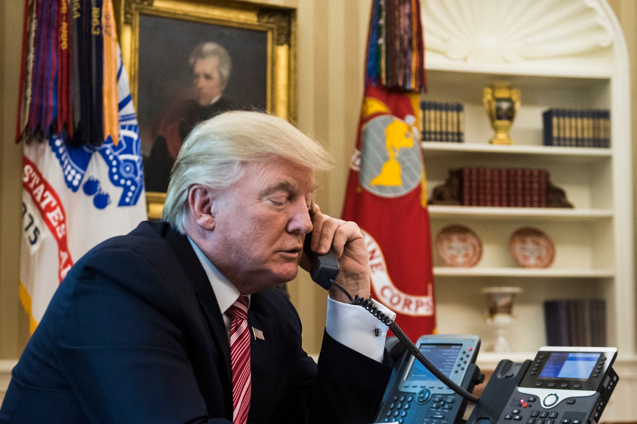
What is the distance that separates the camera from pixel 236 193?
4.72 feet

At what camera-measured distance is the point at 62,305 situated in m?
1.24

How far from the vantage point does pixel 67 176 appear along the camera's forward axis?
305 centimetres

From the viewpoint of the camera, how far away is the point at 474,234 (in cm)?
409

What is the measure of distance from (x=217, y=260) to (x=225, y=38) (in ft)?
7.55

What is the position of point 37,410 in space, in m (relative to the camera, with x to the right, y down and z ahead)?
(-0.41, 0.29, 1.27)

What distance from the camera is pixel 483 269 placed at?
382 cm

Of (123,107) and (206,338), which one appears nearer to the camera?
(206,338)

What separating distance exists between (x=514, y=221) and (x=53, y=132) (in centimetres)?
222

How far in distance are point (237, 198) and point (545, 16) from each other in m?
3.13

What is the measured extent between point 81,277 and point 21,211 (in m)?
2.26

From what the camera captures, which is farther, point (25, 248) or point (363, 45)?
point (363, 45)

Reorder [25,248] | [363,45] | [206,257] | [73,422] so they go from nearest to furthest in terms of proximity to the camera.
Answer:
1. [73,422]
2. [206,257]
3. [25,248]
4. [363,45]

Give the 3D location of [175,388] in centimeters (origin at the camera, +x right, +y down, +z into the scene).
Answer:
(-18, 23, 110)

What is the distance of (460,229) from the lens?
4073 millimetres

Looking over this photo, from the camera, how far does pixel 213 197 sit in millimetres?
1452

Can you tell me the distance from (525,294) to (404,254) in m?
0.93

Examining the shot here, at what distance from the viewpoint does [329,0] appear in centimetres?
396

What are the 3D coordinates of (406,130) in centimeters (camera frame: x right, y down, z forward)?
(36, -33, 355)

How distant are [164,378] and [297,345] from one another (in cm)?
55

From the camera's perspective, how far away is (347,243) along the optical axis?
169 cm

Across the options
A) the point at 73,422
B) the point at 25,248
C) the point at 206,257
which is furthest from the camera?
the point at 25,248

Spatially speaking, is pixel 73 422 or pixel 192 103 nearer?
pixel 73 422
